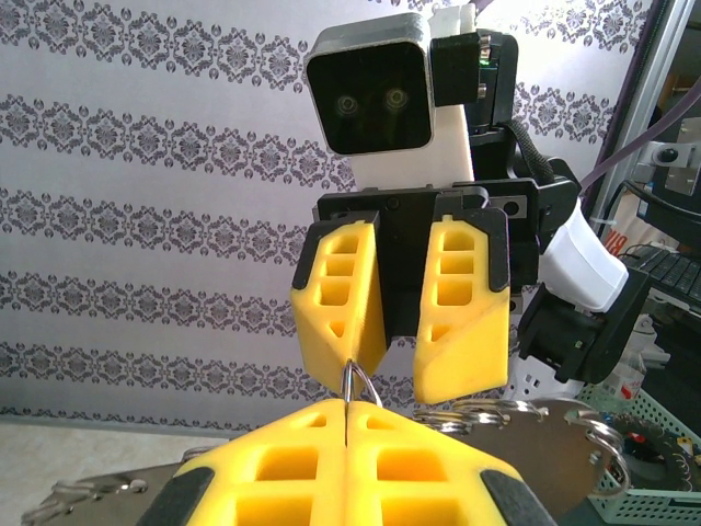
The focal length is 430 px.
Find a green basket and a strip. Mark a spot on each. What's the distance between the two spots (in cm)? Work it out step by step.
Green basket: pixel (641, 506), depth: about 66.7 cm
Strip: pixel (27, 214), depth: about 65.6 cm
Offset in the image plane: about 105.6 cm
Depth offset = 66.7 - 65.6 = 1.1 cm
Total distance = sqrt(offset in the image plane^2 + depth offset^2) = sqrt(105.6^2 + 1.1^2) = 105.6 cm
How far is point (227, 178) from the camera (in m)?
0.662
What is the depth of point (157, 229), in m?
0.682
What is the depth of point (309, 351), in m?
0.140
